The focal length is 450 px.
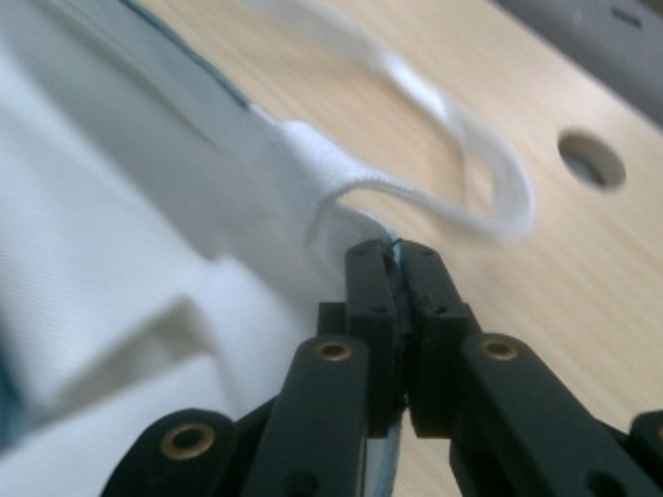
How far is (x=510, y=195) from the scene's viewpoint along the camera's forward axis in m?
0.253

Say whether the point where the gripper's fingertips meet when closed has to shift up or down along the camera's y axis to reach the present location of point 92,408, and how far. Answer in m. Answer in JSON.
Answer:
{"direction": "down", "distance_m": 0.048}

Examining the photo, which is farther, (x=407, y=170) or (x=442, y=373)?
(x=407, y=170)

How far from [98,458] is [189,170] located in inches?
4.76

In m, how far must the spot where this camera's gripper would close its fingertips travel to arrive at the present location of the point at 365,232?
0.022

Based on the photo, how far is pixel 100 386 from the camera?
0.164 meters

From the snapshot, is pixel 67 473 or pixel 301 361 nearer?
pixel 301 361

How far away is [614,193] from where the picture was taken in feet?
0.901

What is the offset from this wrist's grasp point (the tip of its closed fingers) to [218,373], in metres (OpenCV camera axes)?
(-0.054, 0.040, 0.058)

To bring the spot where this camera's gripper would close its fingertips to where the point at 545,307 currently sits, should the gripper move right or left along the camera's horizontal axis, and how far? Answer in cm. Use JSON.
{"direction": "right", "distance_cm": 9.5}

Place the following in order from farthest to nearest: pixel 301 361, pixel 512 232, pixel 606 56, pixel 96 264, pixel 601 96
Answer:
pixel 606 56 → pixel 601 96 → pixel 512 232 → pixel 96 264 → pixel 301 361

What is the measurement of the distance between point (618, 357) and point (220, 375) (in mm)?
188

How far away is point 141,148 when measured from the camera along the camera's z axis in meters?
0.208

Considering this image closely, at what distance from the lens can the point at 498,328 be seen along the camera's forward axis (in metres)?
0.209

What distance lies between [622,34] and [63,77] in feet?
7.250

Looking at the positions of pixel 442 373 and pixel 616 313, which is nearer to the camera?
pixel 442 373

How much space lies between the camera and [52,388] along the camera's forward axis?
0.501 ft

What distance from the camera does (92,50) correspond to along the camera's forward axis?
0.215 meters

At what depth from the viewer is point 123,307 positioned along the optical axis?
17.3 cm

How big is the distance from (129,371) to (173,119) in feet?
0.376

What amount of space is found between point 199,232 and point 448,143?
6.06 inches

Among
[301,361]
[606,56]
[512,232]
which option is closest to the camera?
[301,361]

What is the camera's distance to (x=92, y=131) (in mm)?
206

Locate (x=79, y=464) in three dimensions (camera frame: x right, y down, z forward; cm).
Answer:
(-7.4, 6.4, 13.4)

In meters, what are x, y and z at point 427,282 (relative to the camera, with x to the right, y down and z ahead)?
(0.019, 0.007, 0.087)

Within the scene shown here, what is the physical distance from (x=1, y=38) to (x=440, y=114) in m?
0.227

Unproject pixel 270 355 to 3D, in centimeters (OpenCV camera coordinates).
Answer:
(-2.3, 4.1, 17.5)
